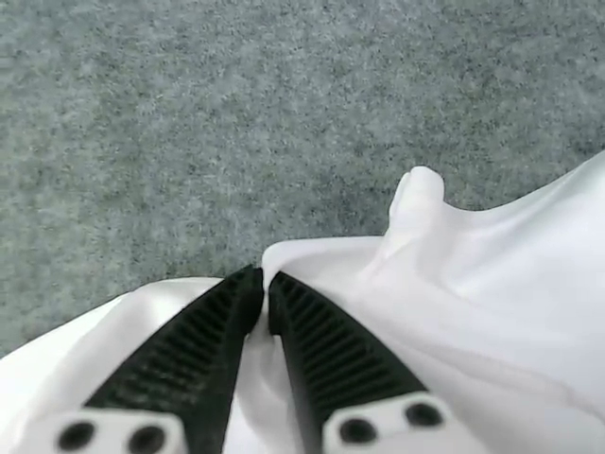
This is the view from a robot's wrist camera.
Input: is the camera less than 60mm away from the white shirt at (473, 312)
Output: no
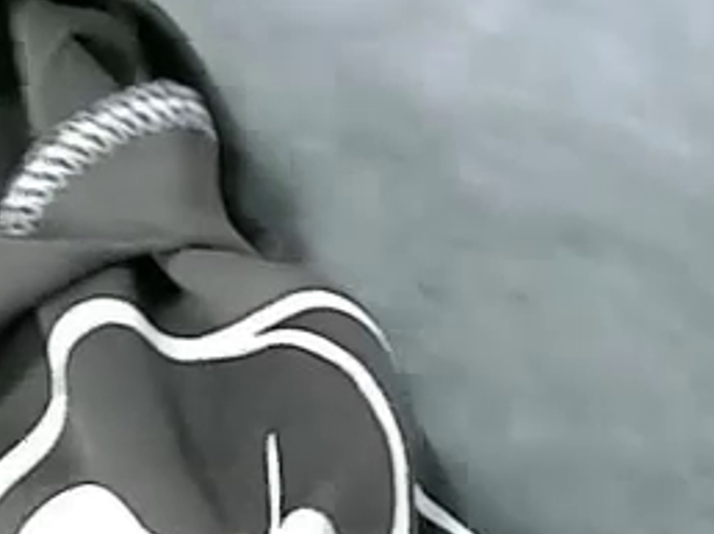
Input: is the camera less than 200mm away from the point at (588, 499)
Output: no
